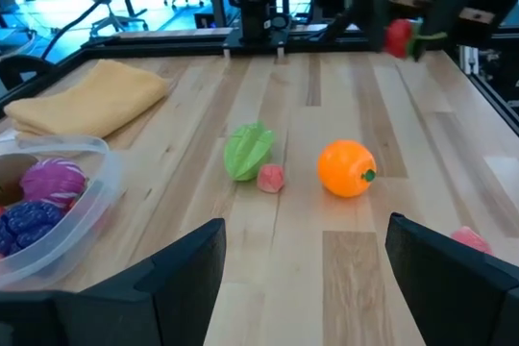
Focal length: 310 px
(1) L/R offset to the small pink crinkled toy located at <53, 183> from the tips (inches)?
Solution: left by 8.4 in
(2) camera to the small pink crinkled toy located at <53, 183> distance pls
Give it in inches.
Solution: approximately 11.2 in
(3) how far till the fingertips are even with the orange toy fruit located at <345, 164>
Give it in inches.
Solution: approximately 7.0 in
(4) If you want to line up with the orange toy fruit located at <345, 164>, is it a left or a right move?
Solution: right
(5) Tell me whether the jaws would still fall short of the pale green leafy toy vegetable located at <251, 139> once pushed 20 in along their axis. (Y/N)
Solution: N
(6) Sideways, where's the pale green leafy toy vegetable located at <251, 139> compared to the fingertips (inches)?
Solution: left by 1.4 in
